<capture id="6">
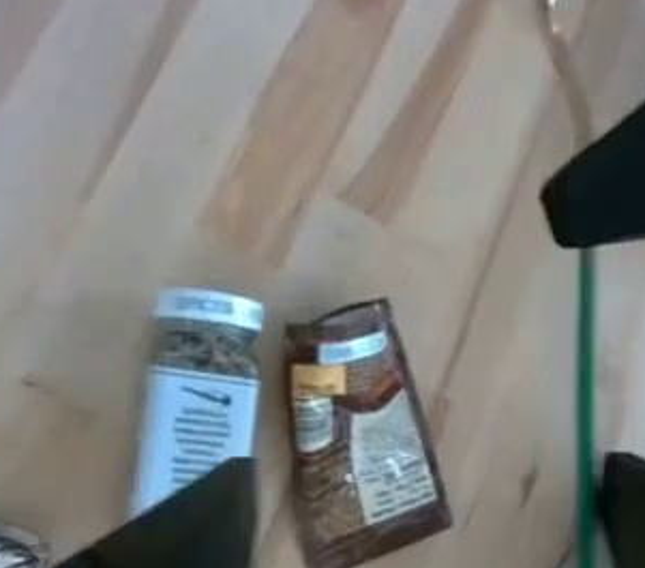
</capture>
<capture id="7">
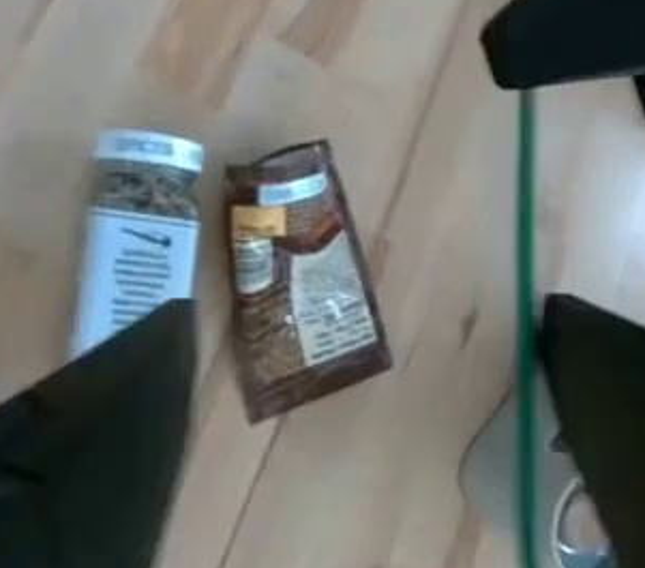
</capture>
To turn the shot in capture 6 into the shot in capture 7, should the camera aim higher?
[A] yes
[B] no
[B]
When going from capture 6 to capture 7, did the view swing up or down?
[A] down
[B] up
[A]
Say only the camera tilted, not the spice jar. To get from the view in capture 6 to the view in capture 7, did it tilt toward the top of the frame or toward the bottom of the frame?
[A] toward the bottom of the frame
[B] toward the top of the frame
[A]
